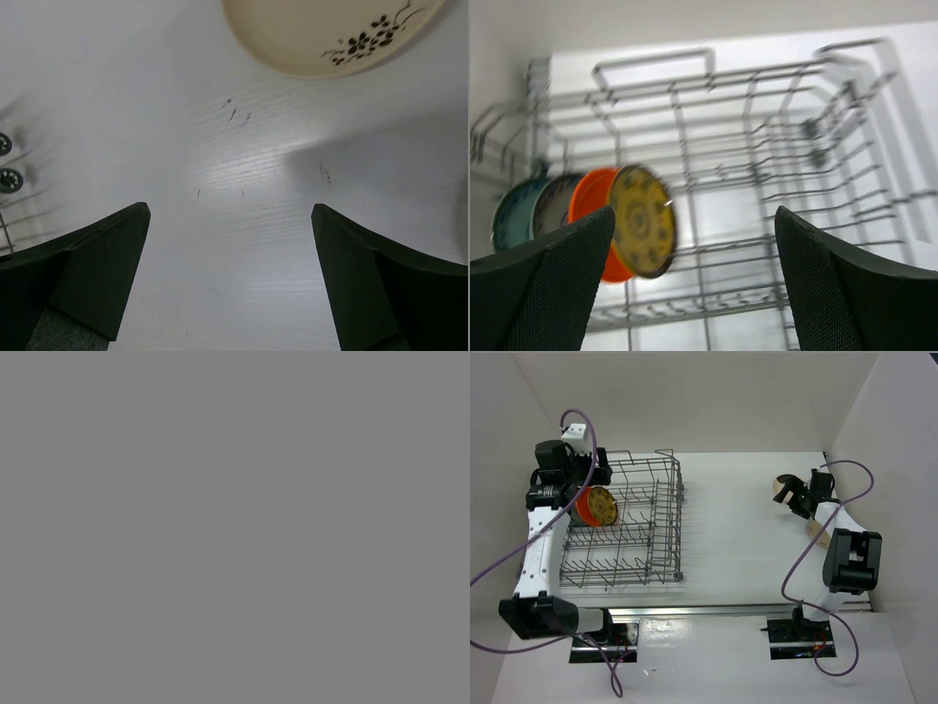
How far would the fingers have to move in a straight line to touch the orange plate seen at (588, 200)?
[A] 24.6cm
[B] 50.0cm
A
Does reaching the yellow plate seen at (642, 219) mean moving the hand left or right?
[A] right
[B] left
B
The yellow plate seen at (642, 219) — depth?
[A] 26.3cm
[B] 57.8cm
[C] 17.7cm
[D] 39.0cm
D
